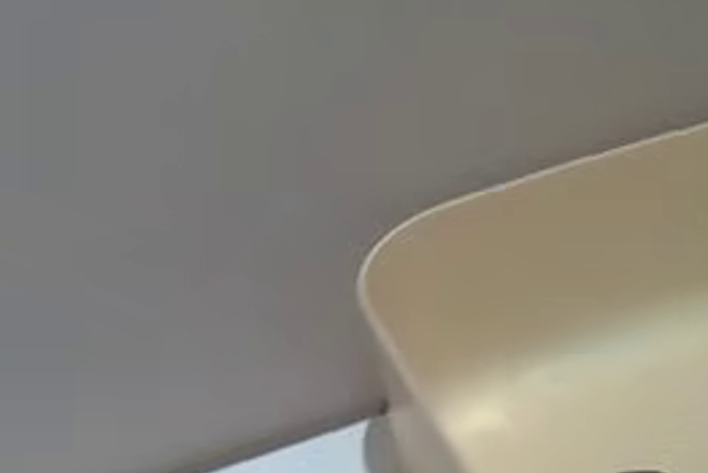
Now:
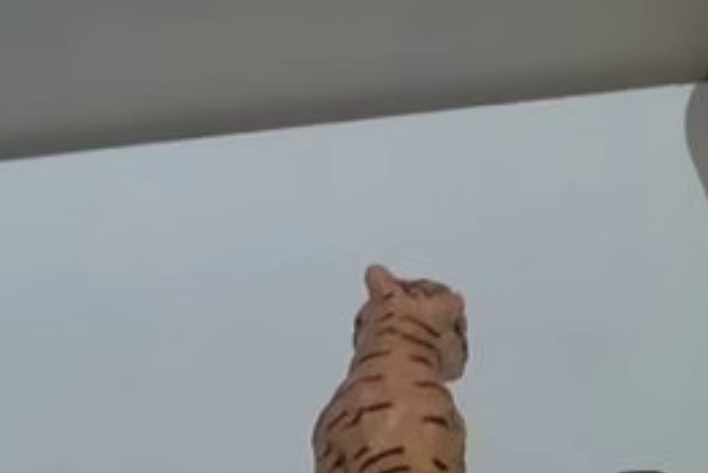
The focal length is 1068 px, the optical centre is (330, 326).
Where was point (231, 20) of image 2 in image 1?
out of view
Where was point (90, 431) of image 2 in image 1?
out of view
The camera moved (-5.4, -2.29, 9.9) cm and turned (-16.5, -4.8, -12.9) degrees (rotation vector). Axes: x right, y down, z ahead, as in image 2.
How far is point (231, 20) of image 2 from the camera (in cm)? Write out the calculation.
Match in image 1: out of view, so can't triangulate
Depth ≈ 24.8 cm
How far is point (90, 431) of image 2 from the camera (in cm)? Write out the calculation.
Match in image 1: out of view, so can't triangulate
Depth ≈ 22.2 cm
